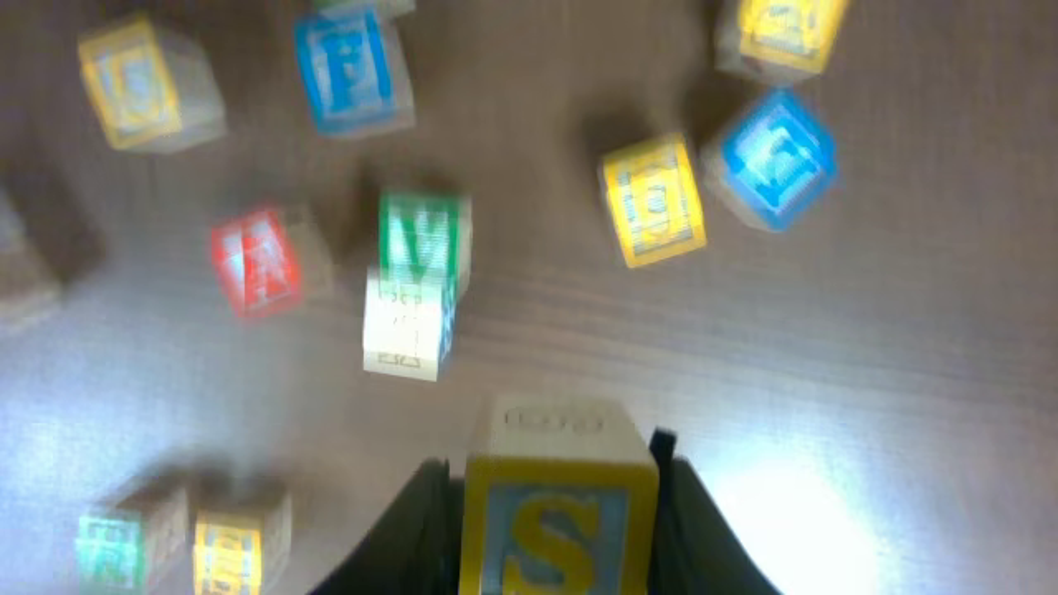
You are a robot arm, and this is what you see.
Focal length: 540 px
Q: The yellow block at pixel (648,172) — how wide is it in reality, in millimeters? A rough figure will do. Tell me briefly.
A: The yellow block at pixel (648,172): about 32 mm.
